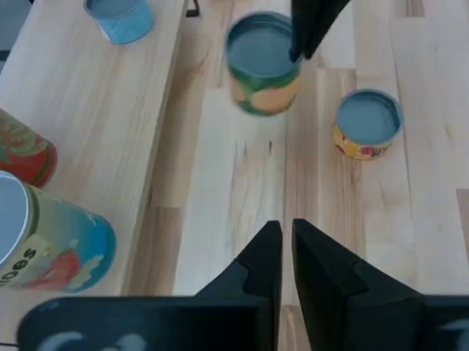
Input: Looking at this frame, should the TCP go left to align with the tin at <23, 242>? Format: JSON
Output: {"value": true}
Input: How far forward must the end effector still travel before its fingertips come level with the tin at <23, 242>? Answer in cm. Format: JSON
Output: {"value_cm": 5.5}
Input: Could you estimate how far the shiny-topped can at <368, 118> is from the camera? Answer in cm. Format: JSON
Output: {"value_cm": 31.2}
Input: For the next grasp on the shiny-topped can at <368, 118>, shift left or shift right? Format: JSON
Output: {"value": "right"}
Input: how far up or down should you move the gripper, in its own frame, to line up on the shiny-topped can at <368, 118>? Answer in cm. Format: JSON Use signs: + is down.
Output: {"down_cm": -0.5}
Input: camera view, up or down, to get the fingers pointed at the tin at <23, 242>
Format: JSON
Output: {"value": "down"}
